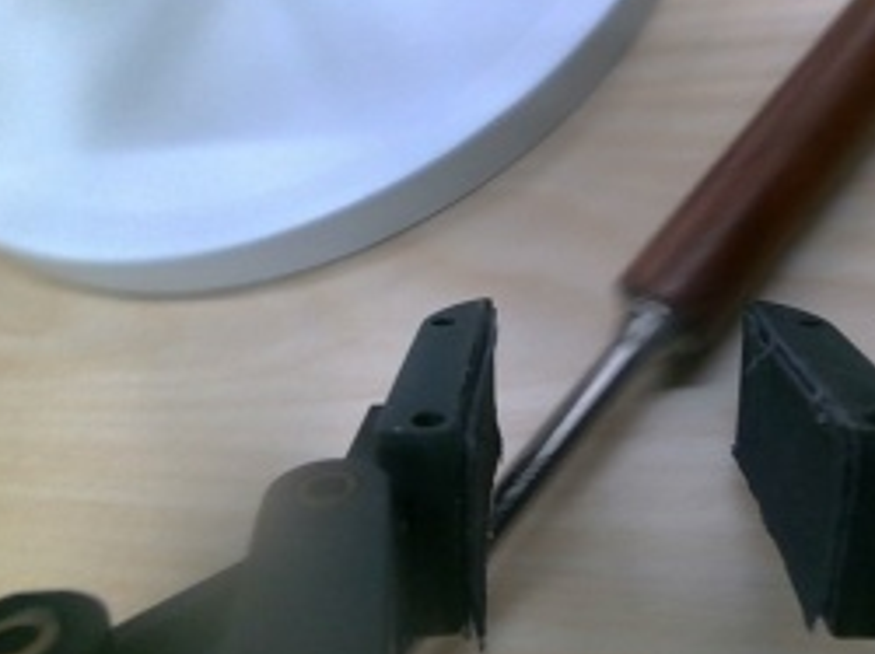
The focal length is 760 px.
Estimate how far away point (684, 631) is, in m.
0.109
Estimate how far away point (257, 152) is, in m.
0.149
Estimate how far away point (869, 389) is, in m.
0.075
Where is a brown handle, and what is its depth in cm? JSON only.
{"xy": [698, 267], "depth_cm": 11.7}
